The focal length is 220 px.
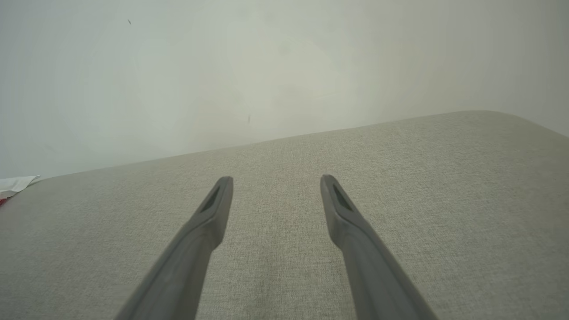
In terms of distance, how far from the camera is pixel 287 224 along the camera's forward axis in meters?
0.194

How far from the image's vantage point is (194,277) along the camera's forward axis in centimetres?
6.5

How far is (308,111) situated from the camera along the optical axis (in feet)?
1.705

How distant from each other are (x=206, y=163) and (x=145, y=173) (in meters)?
0.105

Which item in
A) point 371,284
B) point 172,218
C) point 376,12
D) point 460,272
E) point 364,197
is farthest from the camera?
point 376,12

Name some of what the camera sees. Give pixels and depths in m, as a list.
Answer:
- pale wall [222, 66]: 0.484 m

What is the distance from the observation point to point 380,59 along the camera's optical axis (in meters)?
0.461

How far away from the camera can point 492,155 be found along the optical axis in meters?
0.230

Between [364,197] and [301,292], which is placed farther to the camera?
[364,197]

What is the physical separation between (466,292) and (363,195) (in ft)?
0.341

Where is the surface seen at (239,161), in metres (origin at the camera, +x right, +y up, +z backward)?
(-0.066, -0.002, -0.323)

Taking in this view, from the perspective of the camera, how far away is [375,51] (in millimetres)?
456

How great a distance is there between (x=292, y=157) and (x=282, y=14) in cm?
30.8

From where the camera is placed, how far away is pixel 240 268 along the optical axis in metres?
0.164

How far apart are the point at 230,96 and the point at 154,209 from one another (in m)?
0.334

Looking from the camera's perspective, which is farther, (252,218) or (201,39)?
(201,39)

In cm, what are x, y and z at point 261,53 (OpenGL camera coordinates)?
(-4.7, 22.1, -47.0)

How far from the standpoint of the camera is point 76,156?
607 mm
